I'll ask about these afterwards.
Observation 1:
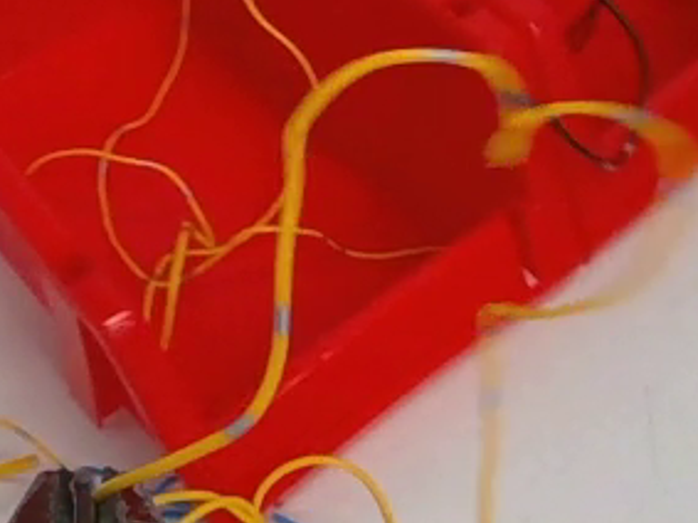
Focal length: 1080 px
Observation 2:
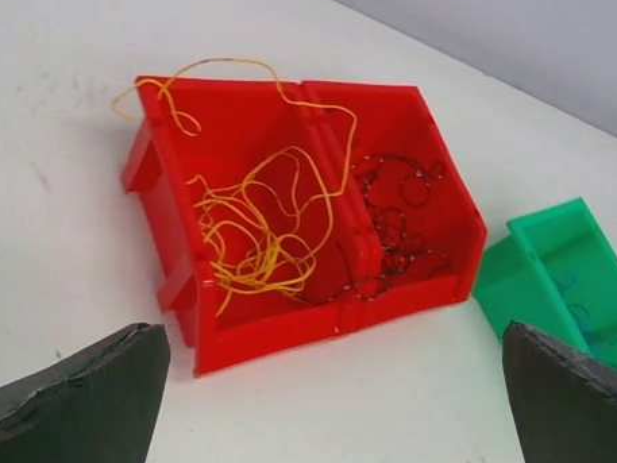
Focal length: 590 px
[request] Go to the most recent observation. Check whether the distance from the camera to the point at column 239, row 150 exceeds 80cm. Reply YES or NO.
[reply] NO
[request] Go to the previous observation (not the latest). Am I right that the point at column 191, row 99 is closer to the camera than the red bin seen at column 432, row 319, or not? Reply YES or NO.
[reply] NO
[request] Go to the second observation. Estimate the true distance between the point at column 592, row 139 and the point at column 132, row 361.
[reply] I'd say 78.5cm.
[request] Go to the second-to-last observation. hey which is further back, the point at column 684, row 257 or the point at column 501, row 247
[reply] The point at column 684, row 257 is the farther one.
